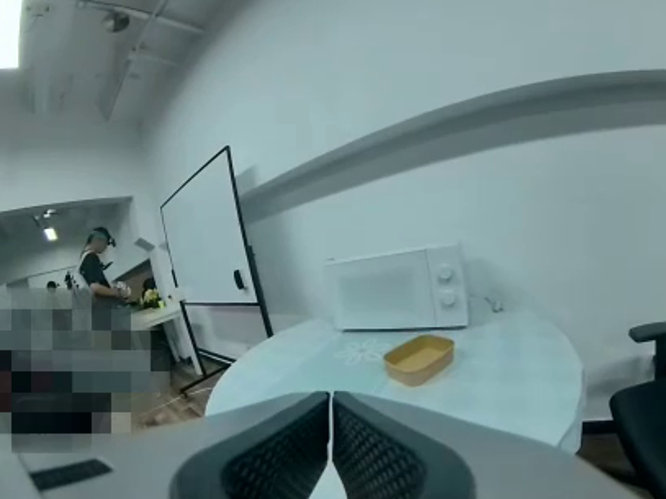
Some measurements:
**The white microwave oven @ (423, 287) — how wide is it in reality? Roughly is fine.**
About 239mm.

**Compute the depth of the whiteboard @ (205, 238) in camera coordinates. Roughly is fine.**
About 1469mm.

